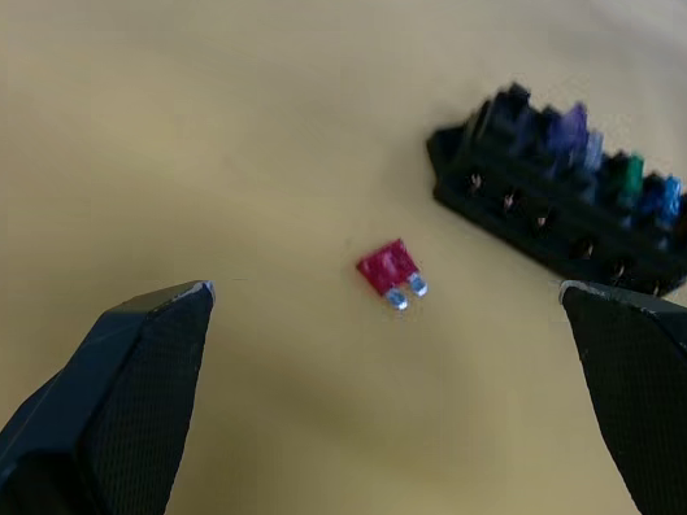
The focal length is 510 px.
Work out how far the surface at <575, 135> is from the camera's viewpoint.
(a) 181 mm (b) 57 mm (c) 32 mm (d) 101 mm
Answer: a
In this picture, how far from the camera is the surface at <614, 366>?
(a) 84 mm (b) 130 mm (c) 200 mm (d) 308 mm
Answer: a
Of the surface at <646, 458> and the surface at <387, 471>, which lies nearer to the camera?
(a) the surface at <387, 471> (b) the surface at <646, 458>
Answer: b
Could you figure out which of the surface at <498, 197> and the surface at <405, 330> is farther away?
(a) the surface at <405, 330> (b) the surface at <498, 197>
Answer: b
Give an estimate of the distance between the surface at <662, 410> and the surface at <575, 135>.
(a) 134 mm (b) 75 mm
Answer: a
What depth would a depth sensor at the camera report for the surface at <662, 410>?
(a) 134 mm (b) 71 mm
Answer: b
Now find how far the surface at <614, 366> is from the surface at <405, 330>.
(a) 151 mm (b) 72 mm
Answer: b
